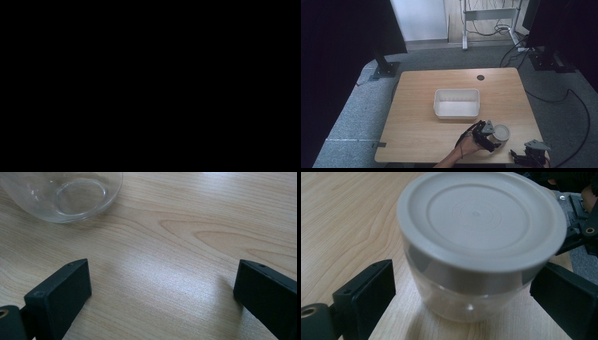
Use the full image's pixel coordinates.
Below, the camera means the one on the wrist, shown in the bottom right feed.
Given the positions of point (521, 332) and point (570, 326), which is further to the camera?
point (521, 332)

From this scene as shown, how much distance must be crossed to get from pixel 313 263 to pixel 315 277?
0.02 meters

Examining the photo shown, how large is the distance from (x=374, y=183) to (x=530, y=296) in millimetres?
268

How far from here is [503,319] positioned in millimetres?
125

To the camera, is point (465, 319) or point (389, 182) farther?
point (389, 182)

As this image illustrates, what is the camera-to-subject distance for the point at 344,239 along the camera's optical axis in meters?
0.17

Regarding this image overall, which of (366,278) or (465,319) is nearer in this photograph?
(366,278)

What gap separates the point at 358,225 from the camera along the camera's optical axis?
0.19m

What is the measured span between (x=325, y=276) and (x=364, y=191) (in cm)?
14.5

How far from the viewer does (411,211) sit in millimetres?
70

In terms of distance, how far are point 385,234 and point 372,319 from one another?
0.13 metres

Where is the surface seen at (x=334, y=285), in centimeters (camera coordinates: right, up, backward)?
(-10.7, -2.8, -14.0)

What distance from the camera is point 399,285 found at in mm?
141

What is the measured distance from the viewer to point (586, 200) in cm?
14.1

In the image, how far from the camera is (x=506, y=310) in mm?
129

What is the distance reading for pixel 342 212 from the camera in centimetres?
19.9

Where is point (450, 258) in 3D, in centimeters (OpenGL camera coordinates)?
(0.0, -0.1, -5.7)
